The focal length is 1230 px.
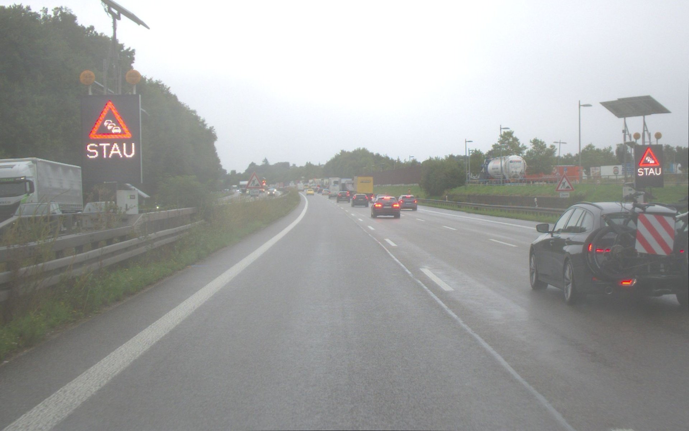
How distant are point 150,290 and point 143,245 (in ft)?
6.84

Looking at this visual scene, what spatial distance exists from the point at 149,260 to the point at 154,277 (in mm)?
1914

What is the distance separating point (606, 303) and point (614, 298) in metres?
0.12

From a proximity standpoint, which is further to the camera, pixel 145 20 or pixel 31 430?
pixel 145 20

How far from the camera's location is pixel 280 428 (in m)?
8.22

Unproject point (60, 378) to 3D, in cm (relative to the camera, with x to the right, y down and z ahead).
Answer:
(-236, 139, 1031)

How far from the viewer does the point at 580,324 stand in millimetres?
15342

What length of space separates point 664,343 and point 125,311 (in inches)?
279

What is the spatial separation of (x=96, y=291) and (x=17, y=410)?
7.07m

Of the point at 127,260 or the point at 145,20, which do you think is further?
the point at 145,20

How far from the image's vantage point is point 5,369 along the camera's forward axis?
435 inches

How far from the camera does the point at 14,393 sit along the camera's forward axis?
31.7ft

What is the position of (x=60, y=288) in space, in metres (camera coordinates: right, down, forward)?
(-3.35, 0.91, 14.62)

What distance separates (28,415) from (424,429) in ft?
9.46

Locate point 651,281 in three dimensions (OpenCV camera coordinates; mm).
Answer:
(3713, 844, 14786)

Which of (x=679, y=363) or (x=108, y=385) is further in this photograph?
(x=679, y=363)

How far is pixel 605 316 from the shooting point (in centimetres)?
1522

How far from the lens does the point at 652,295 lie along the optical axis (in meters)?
14.6

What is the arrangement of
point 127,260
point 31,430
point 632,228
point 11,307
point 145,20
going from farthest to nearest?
point 145,20 → point 127,260 → point 632,228 → point 11,307 → point 31,430

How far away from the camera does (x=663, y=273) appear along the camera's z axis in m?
14.6

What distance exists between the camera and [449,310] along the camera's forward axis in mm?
16835

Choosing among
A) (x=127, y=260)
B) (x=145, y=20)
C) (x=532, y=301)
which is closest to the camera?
(x=532, y=301)

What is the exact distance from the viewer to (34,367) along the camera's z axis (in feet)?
36.7
